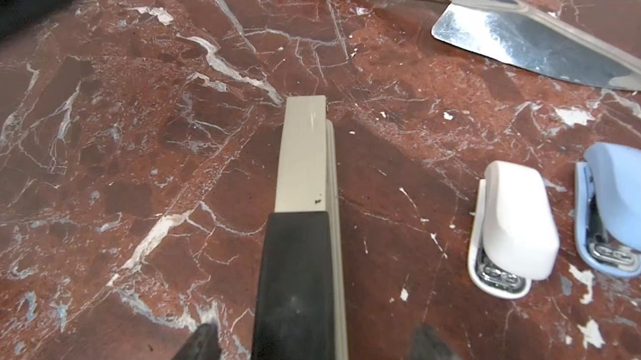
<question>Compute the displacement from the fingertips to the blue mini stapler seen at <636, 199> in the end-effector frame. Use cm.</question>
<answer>14.6 centimeters right / 0.4 centimeters up / 5.8 centimeters forward</answer>
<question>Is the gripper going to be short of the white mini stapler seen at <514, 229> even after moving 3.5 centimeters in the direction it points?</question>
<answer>yes</answer>
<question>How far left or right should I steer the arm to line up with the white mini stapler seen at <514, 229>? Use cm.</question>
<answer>8.8 centimeters right</answer>
